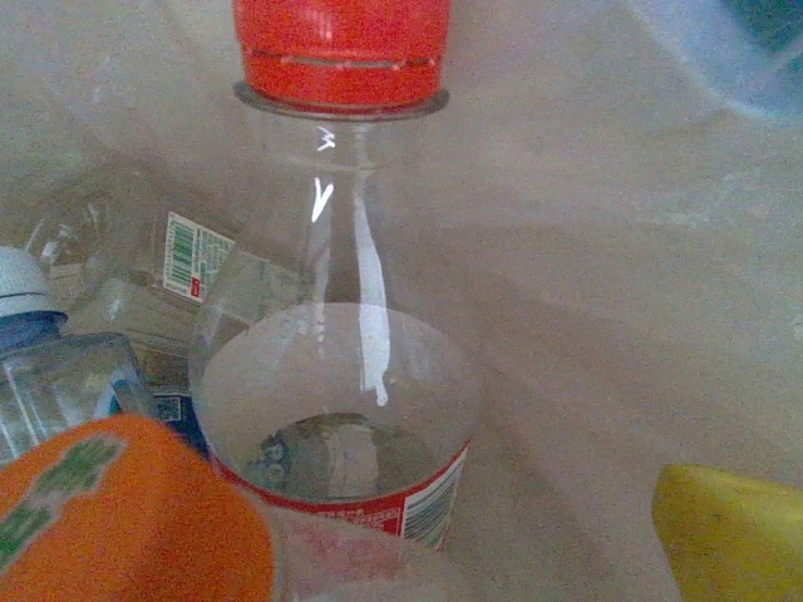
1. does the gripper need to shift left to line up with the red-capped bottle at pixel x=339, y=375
yes
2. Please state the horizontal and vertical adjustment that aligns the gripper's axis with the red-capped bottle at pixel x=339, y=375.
13 mm left and 20 mm up.
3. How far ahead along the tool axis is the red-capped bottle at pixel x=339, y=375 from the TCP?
8 mm forward.
